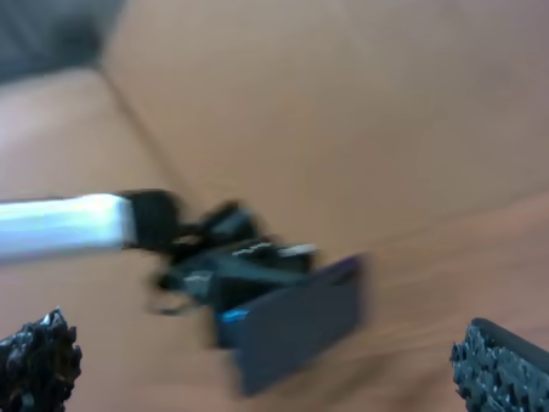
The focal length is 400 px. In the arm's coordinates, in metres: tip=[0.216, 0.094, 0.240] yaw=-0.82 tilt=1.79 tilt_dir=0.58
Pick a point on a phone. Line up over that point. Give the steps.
Phone: at (295, 315)
Spot straight below the gripper: below the image
Error right in the image ≈ -0.046 m
Error up in the image ≈ 0.217 m
Image right, in the arm's axes = (cos(yaw), sin(yaw)) = (cos(-0.82), sin(-0.82)) = (0.682, -0.731)
Image up, in the arm's axes = (-sin(yaw), cos(yaw)) = (0.731, 0.682)
Move = error right · image right + error up · image up = -0.046 · (0.682, -0.731) + 0.217 · (0.731, 0.682) = (0.127, 0.182) m
New position = tip + move = (0.216, 0.094) + (0.127, 0.182) = (0.343, 0.276) m
Distance to move = √(0.127² + 0.182²) = 0.222 m
Already lined up (within 0.02 m)? 0.222 ≥ 0.02, so no
